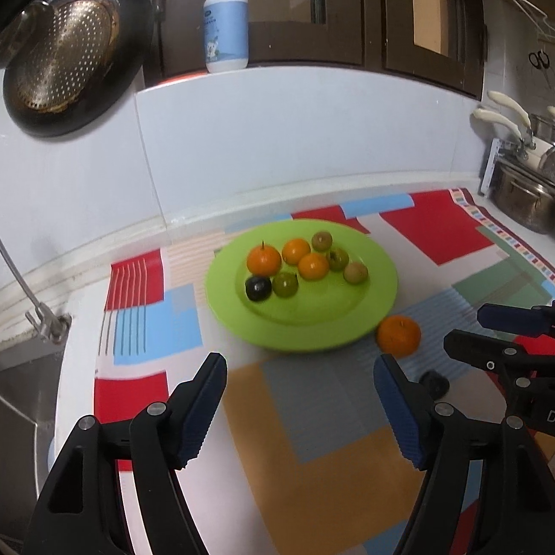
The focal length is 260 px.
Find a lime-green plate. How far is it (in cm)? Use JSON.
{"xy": [330, 313], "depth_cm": 26.7}
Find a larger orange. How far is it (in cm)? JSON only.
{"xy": [399, 334], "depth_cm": 21.4}
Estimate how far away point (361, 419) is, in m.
0.189
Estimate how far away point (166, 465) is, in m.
0.050
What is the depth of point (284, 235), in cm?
35.6
